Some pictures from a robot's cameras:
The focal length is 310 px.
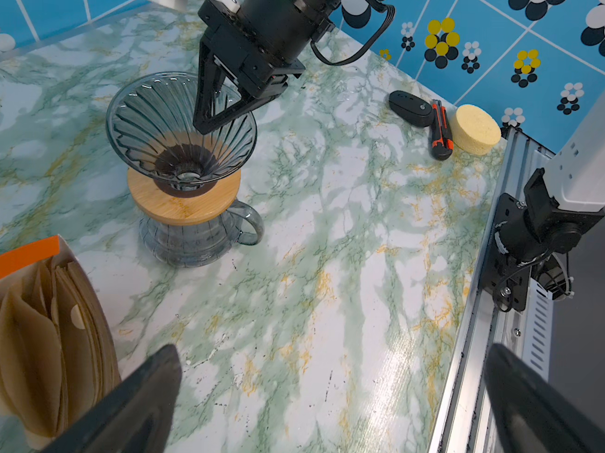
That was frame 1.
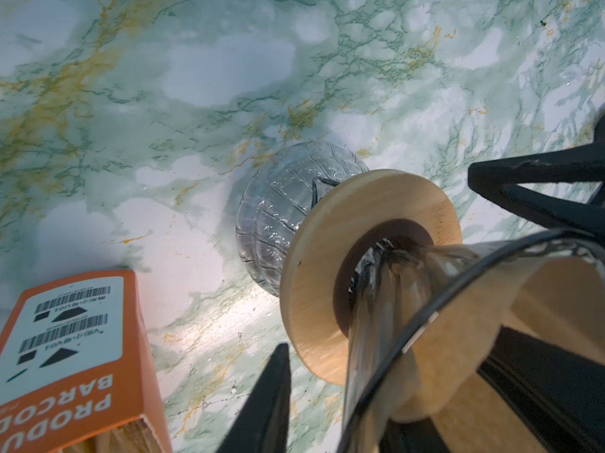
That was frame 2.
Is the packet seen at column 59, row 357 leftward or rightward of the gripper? left
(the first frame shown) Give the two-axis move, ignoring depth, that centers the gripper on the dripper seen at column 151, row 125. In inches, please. 6.1 inches left, then 0.2 inches up
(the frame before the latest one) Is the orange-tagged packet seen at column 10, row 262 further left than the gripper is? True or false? true
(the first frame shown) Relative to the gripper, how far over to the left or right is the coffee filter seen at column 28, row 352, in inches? 8.4 inches left
